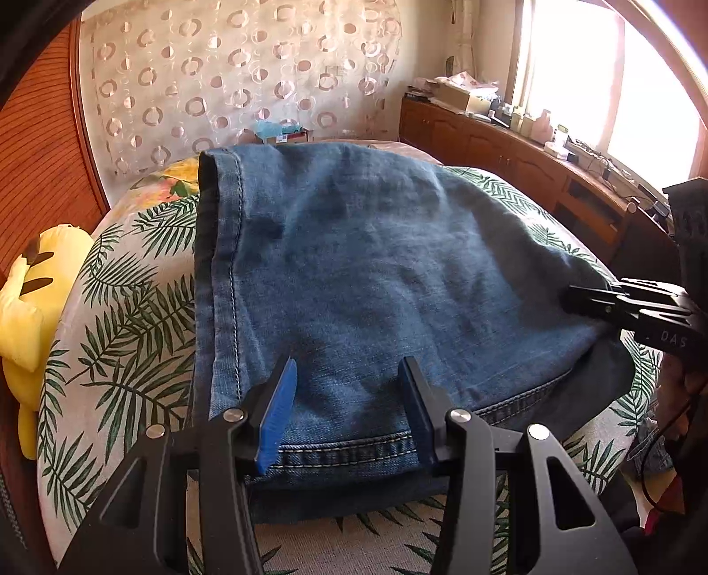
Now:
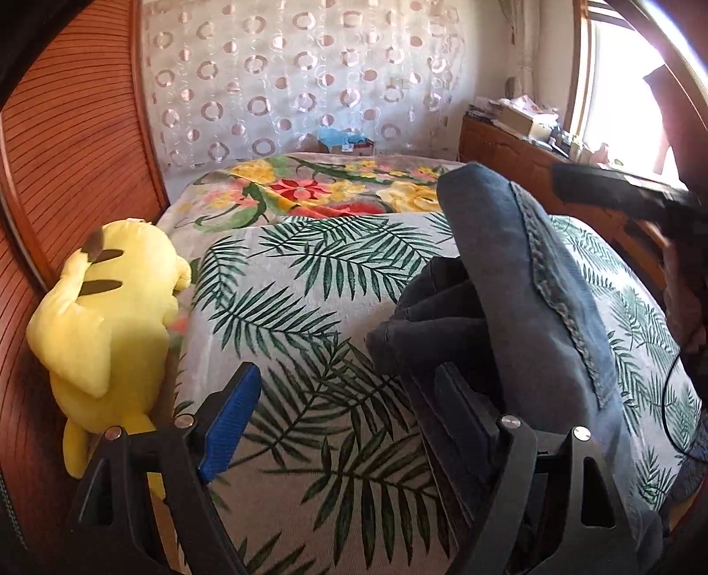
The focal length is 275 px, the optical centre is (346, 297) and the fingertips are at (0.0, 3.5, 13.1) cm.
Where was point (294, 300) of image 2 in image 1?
[135, 262]
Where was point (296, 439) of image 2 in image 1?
[103, 360]
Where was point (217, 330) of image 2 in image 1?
[85, 291]
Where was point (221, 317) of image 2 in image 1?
[89, 282]
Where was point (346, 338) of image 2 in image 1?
[156, 284]
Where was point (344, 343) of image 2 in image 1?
[153, 288]
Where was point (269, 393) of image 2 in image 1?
[99, 328]
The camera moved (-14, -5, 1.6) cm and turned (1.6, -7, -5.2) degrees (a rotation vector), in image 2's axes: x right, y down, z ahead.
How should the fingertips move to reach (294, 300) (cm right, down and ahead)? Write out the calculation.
In image 1: (135, 262)
Lens distortion: too large to triangulate
Depth ~ 22.8 cm
Right of the camera = (x - centre x) * depth / focal length = (294 - 346) * 22.8 / 275 = -4.3 cm
Down from the camera = (y - centre y) * depth / focal length = (300 - 297) * 22.8 / 275 = 0.2 cm
Offset = (right, down, depth) - fingertips = (-4.3, 0.2, 22.8) - (0.0, 3.5, 13.1) = (-4.3, -3.3, 9.7) cm
Would closing now pinch that exact spot? no
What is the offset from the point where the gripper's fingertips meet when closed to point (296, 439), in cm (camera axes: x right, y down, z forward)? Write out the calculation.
In image 1: (103, 360)
Lens distortion: too large to triangulate
Depth ~ 14.8 cm
Right of the camera ~ -3.1 cm
Down from the camera ~ 8.6 cm
Offset = (right, down, depth) - fingertips = (-3.1, 8.6, 14.8) - (0.0, 3.5, 13.1) = (-3.1, 5.1, 1.7) cm
Would closing now pinch that exact spot? no
